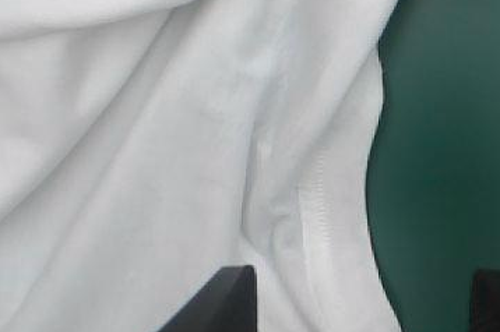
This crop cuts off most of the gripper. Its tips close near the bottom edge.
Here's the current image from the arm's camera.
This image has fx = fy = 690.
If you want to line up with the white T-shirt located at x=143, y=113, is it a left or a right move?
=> left
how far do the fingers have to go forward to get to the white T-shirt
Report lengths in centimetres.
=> 14.4
